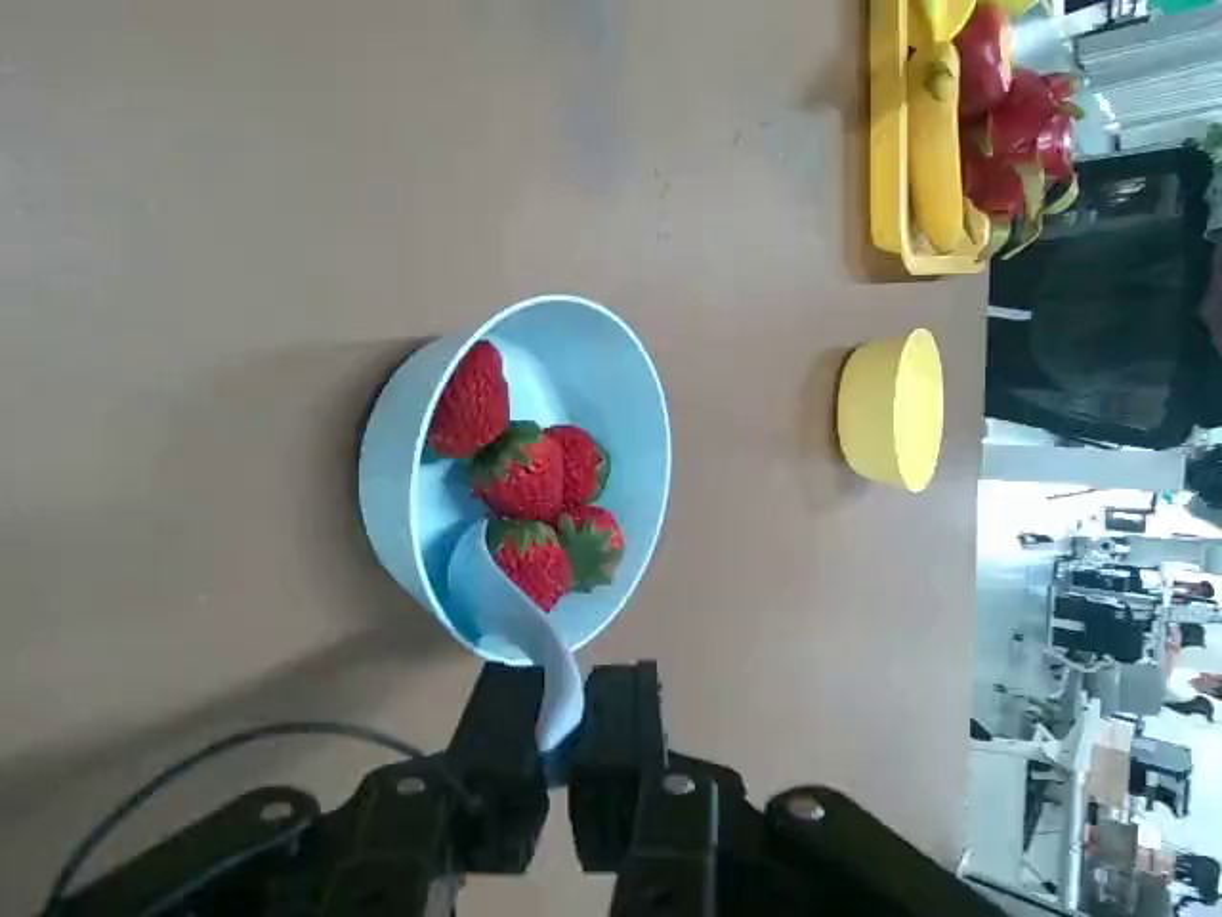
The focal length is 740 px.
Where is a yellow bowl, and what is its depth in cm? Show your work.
Location: (892, 409)
Endpoints: (889, 339), (889, 484)
Size in pixels = 484 - 339 = 145 px
True size ≈ 10.1 cm
Depth = focal length · true size / size in pixels = 740 · 10.1 / 145 = 51.5 cm
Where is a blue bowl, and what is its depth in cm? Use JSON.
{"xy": [615, 405], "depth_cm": 28.3}
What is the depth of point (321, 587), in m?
0.23
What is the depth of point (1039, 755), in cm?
235.5
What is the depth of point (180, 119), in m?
0.19
